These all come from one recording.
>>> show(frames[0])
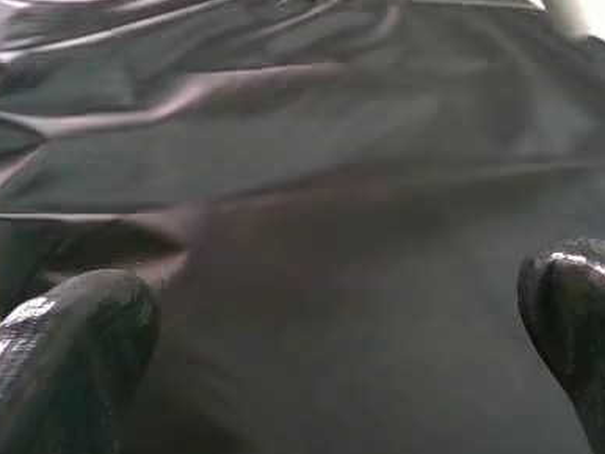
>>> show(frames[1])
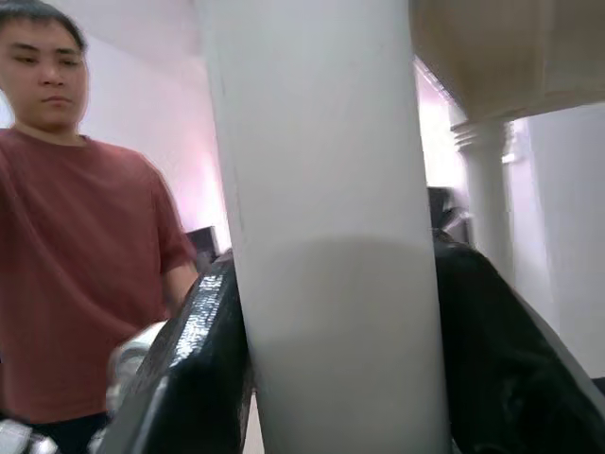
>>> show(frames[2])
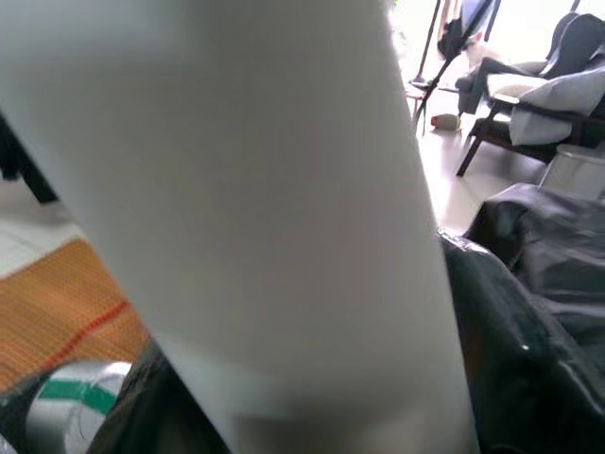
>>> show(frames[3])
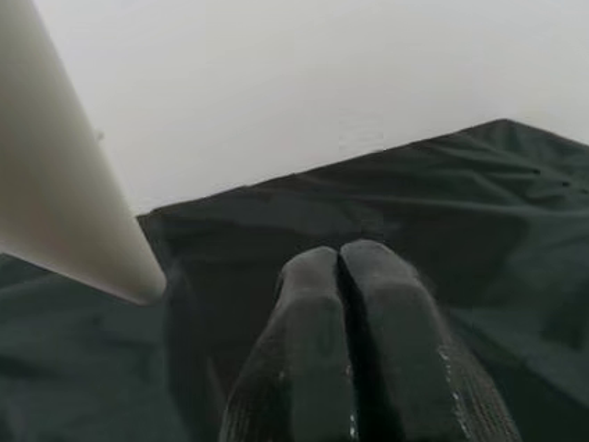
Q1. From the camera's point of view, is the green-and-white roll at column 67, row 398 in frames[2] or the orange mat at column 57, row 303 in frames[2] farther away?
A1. The orange mat.

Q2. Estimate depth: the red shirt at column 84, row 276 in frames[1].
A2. Approx. 86.5 centimeters.

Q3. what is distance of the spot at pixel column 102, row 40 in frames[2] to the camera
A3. Approx. 4.6 centimeters.

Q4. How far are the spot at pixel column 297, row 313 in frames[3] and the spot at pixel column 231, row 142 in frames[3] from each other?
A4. Approx. 49.0 centimeters.

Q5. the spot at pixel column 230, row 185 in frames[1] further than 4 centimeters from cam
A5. Yes.

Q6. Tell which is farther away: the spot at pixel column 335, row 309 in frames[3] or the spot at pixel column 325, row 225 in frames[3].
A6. The spot at pixel column 325, row 225 in frames[3].

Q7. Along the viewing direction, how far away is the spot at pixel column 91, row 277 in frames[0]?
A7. Approx. 9.4 centimeters.

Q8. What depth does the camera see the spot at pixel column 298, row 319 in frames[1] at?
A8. Approx. 6.0 centimeters.

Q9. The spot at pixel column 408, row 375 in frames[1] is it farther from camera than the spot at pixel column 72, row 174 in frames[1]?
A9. No.

